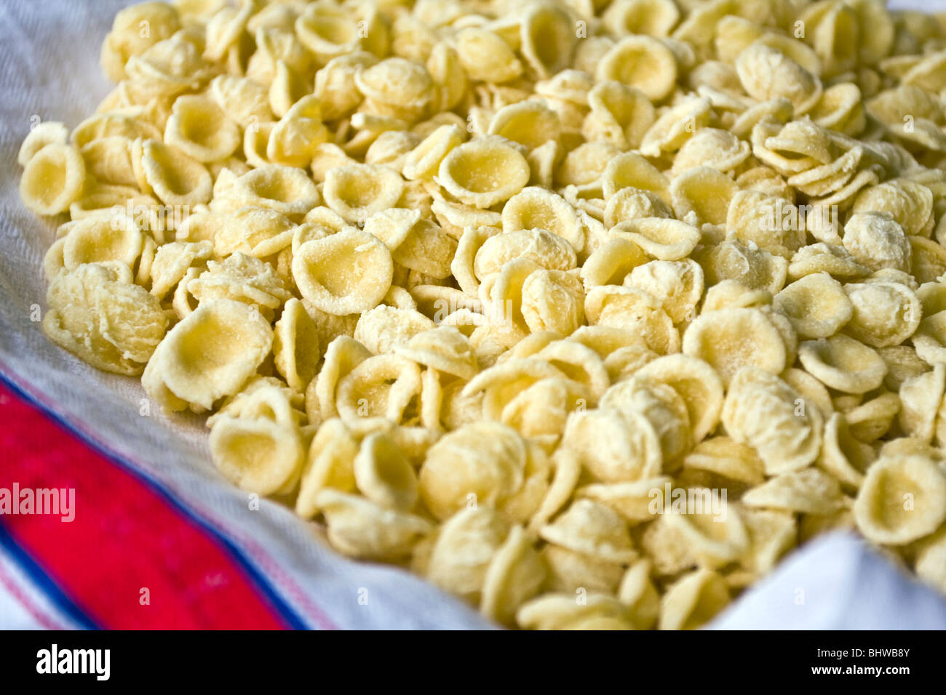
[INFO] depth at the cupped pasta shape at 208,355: 8 inches
